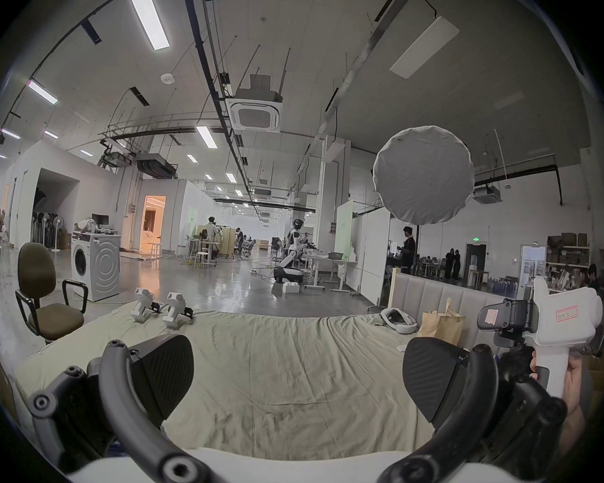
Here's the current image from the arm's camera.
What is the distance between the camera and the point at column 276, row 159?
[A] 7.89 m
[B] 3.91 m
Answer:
[A]
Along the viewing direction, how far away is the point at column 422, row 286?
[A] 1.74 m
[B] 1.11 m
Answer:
[B]
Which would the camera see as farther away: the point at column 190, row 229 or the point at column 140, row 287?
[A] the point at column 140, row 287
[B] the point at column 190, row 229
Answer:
[B]
